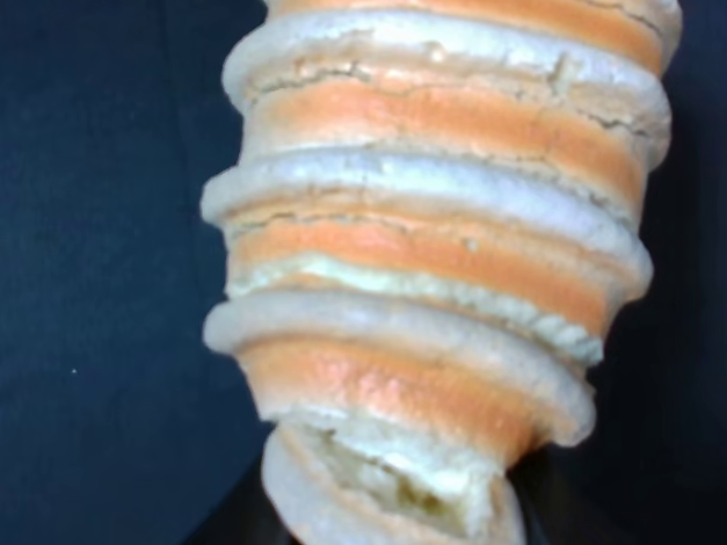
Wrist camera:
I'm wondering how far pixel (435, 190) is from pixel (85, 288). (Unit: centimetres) 19.2
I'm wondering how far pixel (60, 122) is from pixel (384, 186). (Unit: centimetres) 20.0
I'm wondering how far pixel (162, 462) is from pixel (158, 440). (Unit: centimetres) 0.7
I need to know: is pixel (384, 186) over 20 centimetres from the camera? No
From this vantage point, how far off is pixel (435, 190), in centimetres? 7.9
